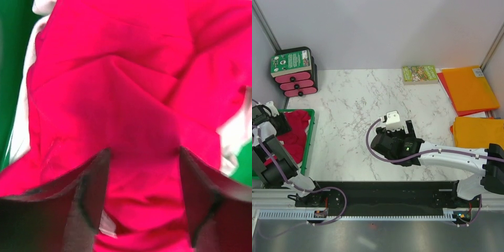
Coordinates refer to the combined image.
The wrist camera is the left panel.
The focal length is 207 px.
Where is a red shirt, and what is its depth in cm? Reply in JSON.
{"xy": [133, 94], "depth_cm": 12.8}
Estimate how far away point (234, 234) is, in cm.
5.9
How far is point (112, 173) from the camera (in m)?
0.154
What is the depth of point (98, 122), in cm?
14.0
